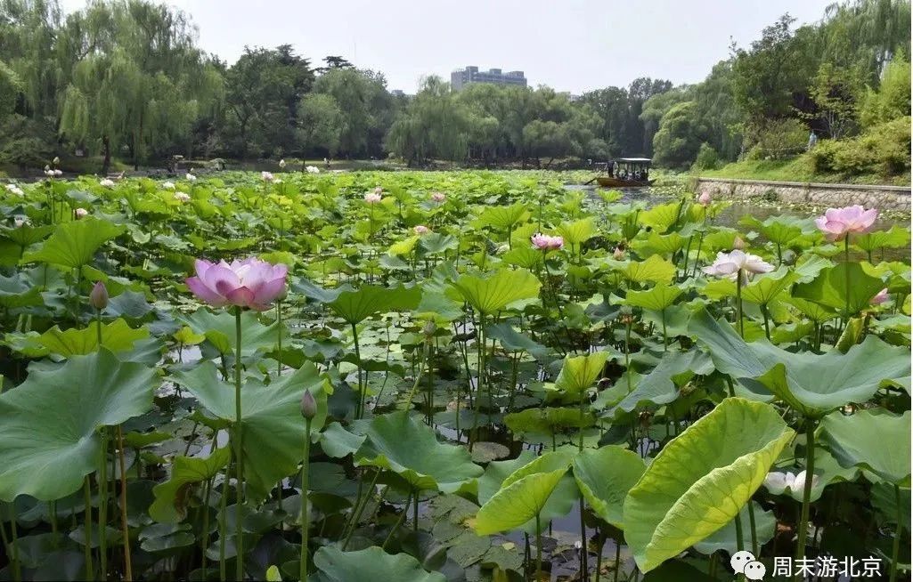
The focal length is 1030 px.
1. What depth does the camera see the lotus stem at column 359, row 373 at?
Approximately 4.21 metres.
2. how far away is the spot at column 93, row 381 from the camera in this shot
3.82 metres from the camera.
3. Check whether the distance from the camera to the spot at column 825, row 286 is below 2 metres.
Nope
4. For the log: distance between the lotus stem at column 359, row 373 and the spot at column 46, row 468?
That's roughly 1.23 metres.
